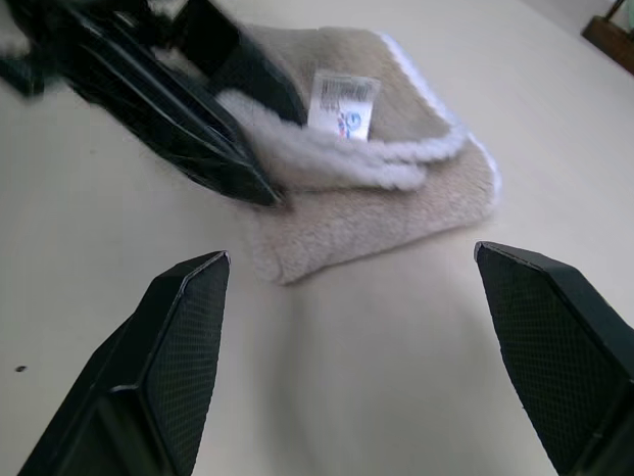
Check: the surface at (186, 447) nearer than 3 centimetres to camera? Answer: Nope
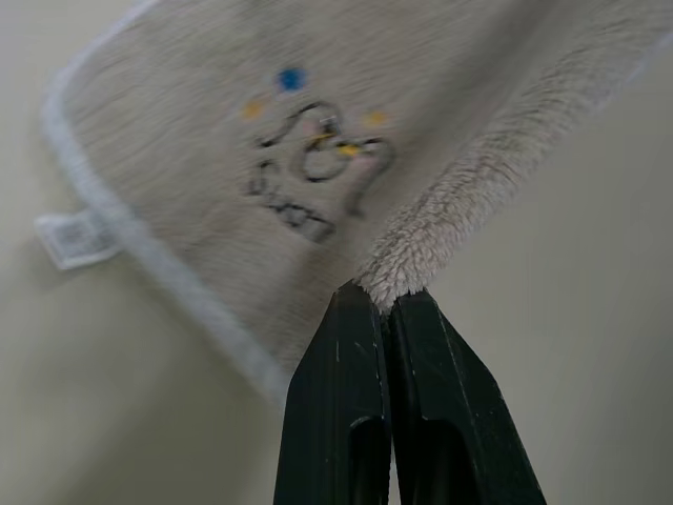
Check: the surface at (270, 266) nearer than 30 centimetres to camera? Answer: Yep
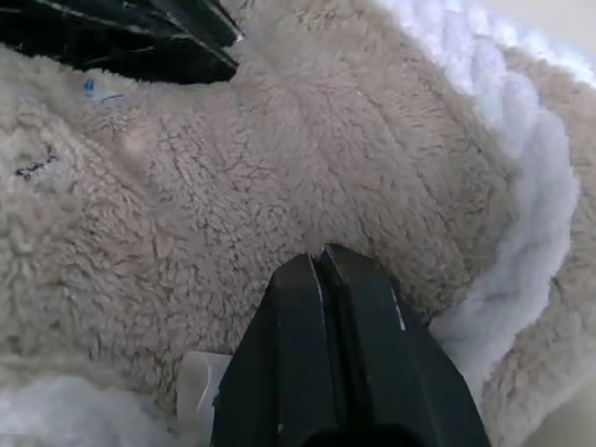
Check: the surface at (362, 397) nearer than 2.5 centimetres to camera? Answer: Nope
